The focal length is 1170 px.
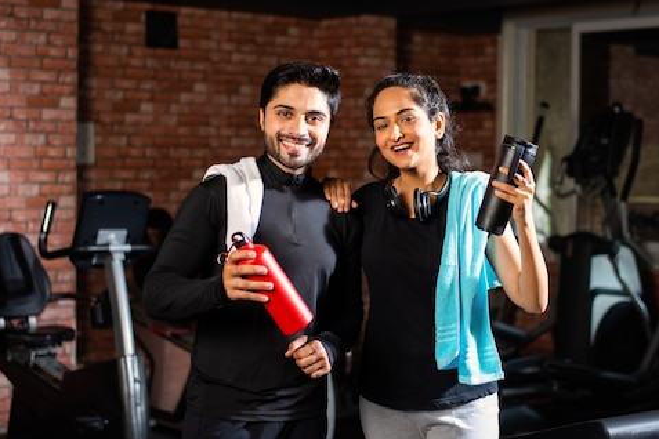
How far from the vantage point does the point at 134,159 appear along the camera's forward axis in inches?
276

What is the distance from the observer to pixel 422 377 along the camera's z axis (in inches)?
99.9

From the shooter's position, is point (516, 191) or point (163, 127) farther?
point (163, 127)

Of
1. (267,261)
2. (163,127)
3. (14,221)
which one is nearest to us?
(267,261)

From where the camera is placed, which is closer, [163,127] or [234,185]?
[234,185]

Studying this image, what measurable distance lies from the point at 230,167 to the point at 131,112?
4.50 m

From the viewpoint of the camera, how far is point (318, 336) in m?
2.54

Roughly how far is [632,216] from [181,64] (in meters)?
2.97

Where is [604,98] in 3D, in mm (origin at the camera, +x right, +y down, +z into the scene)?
(1823, -802, 7713)

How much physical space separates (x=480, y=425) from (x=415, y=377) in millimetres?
180

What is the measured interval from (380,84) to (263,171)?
33 cm

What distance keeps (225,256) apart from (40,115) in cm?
388

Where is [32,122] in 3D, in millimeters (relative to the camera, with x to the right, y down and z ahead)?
(-1529, -502, 6077)

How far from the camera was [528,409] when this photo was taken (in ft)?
20.2

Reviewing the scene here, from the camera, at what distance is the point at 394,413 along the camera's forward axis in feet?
8.41

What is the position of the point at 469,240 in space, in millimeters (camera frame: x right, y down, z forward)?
(307, 47, 2570)

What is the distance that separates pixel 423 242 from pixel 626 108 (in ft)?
17.7

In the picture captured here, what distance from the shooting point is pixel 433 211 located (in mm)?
2606

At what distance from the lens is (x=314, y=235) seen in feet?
8.55

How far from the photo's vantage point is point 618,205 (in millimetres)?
6792

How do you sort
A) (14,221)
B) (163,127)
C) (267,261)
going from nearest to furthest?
(267,261) < (14,221) < (163,127)

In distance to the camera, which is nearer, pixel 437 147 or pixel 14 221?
pixel 437 147

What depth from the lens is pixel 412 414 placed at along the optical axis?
2.55m
